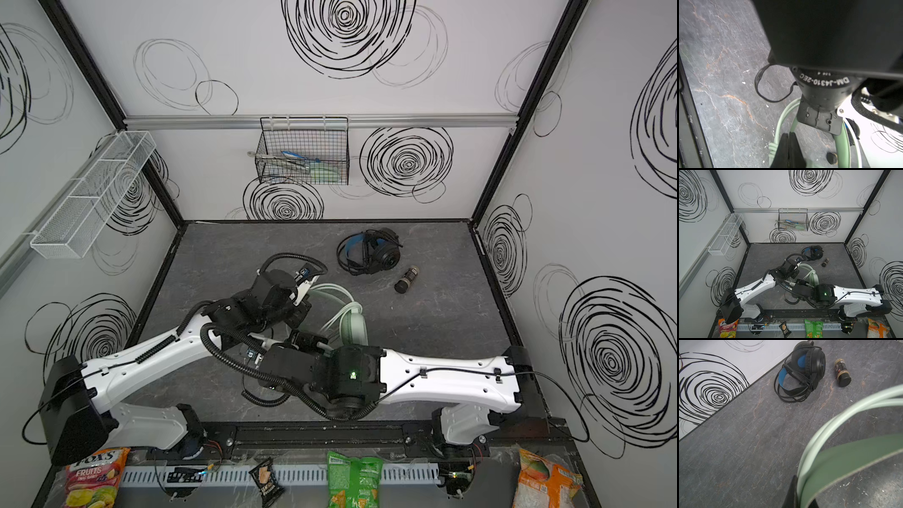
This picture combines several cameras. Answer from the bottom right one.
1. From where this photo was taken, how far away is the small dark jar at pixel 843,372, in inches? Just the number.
13.1
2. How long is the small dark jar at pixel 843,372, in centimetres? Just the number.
10.9
